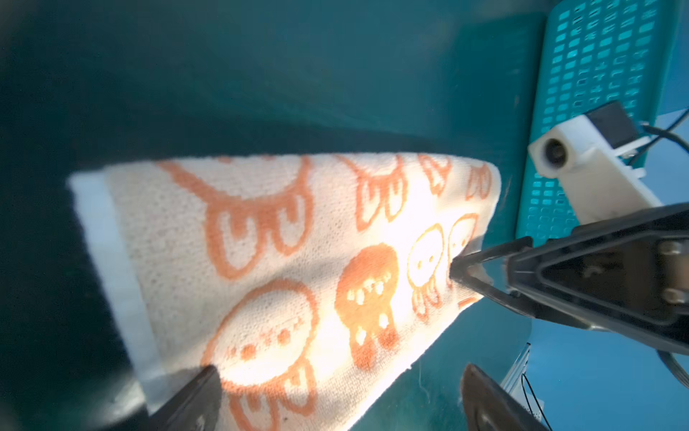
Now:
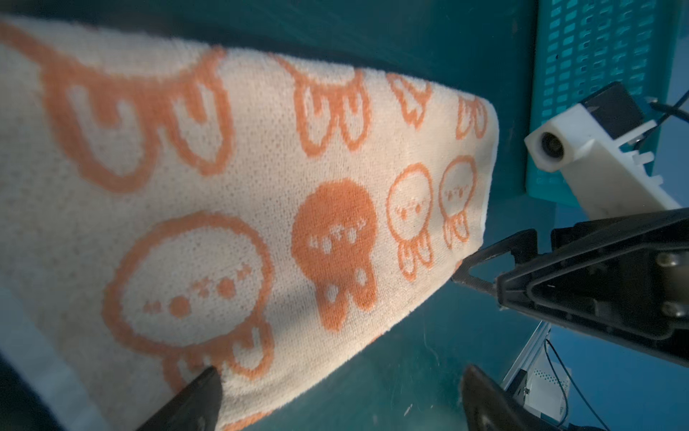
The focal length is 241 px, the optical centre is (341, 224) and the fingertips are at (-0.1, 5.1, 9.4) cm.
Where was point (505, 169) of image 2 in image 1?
[499, 223]
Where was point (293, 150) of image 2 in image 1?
[349, 229]
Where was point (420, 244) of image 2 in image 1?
[428, 288]
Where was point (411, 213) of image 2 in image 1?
[425, 263]
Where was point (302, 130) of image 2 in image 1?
[358, 213]
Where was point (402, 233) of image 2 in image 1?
[417, 281]
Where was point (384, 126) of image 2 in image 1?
[415, 200]
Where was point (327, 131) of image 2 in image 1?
[375, 211]
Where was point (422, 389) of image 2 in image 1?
[414, 424]
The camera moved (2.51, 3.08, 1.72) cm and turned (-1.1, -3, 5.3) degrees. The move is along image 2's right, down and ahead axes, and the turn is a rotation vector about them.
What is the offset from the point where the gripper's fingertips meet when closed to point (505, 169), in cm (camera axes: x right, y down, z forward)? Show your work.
Same point in image 1: (499, 223)
Lens distortion: small, but non-square pixels can throw off triangulation
Estimated depth ≈ 26.2 cm
Right of the camera ≈ 17.9 cm
Down from the camera ≈ -5.6 cm
Offset = (right, down, depth) - fingertips = (17.9, -5.6, 26.2) - (-0.1, 5.1, 9.4) = (18.0, -10.7, 16.8) cm
Between the fingers? no
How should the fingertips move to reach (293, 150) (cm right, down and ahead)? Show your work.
Same point in image 1: (349, 229)
Lens distortion: small
With the camera's turn undone = (349, 229) rotated by (1.1, 3, -5.3) degrees = (362, 223)
Disparity in y = 223 - 150 = 73 px
Pixels from centre = 223 - 224 = -1 px
Depth = (focal length · move down - pixels from centre · move ahead) / disparity = (241 · 3.08 - (-1) · 1.72) / 73 = (742.28 - (-1.72)) / 73 = 744 / 73 = 10.2 cm
Right of the camera ≈ -2.0 cm
Down from the camera ≈ -2.9 cm
Offset = (right, down, depth) - fingertips = (-2.0, -2.9, 10.2) - (-0.1, 5.1, 9.4) = (-1.9, -8.0, 0.8) cm
Between the fingers? no
